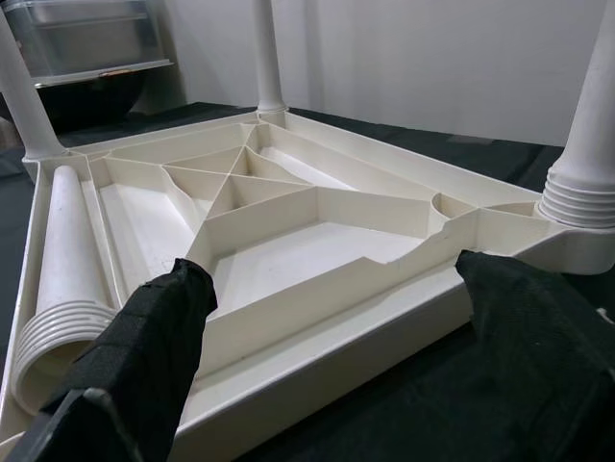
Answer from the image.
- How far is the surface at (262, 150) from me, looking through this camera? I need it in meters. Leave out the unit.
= 0.549
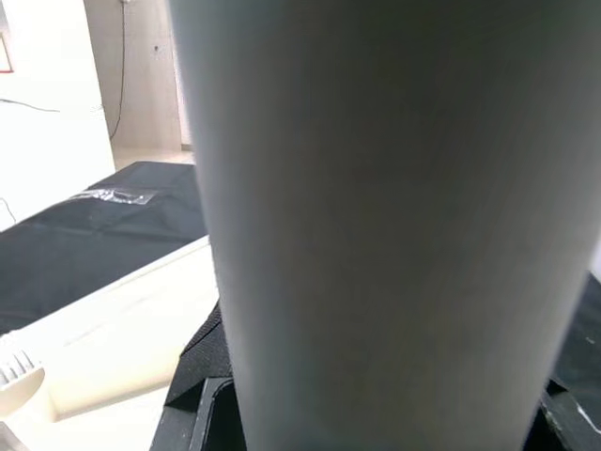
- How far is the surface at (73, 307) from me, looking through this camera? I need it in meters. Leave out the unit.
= 0.332
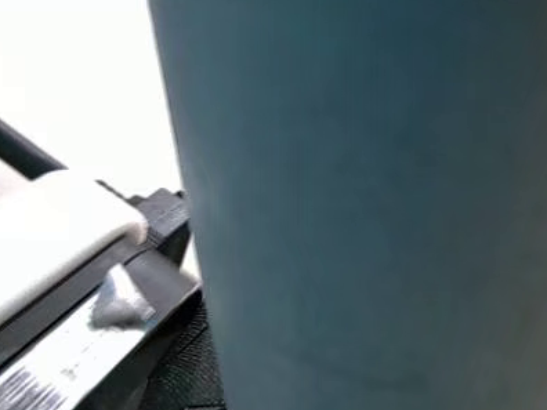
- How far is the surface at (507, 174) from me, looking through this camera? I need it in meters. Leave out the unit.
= 0.037
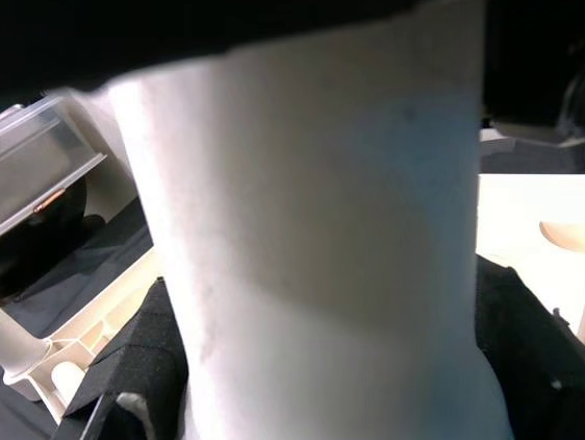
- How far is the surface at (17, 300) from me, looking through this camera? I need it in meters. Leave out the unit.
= 0.657
